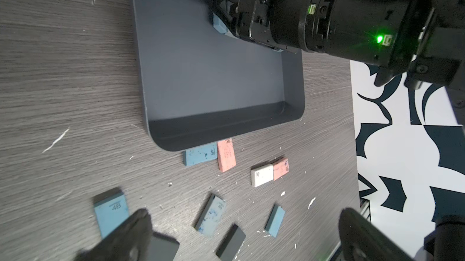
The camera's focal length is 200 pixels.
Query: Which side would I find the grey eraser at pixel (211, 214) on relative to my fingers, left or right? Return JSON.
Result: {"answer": "left"}
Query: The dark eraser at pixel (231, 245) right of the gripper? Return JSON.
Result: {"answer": false}
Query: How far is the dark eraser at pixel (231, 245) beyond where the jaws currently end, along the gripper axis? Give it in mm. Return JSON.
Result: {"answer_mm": 107}
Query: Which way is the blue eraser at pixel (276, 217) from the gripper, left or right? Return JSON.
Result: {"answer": "right"}
